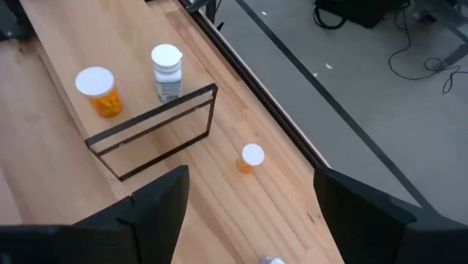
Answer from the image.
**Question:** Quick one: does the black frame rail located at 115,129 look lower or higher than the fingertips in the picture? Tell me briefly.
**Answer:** The black frame rail located at 115,129 is higher in the picture.

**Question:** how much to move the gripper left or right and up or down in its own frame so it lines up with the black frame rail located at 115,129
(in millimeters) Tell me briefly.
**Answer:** Move 166 millimeters left and 50 millimeters down.

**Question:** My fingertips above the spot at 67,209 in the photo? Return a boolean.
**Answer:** True.

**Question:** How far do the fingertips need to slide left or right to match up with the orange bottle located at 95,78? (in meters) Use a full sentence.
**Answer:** The arm's lateral step to align the jaws with the orange bottle located at 95,78 is 0.188 meters left.

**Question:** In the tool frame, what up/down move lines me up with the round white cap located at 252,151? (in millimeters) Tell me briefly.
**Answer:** Move the gripper 141 millimeters down.

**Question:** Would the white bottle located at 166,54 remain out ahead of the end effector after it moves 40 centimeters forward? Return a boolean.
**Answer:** False

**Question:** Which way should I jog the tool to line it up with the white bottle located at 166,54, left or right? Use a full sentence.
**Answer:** Horizontally, the white bottle located at 166,54 is offset from the gripper to the left.

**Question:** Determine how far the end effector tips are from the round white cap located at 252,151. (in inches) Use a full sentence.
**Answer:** The round white cap located at 252,151 is located 14.1 inches from the end effector's fingertips.

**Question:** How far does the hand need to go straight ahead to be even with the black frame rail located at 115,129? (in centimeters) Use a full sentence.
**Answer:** Along where the gripper points, the separation between its tips and the black frame rail located at 115,129 is 20.2 centimeters.

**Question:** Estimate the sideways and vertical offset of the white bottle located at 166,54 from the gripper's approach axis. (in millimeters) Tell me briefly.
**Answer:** Move the gripper 100 millimeters left and 43 millimeters up.

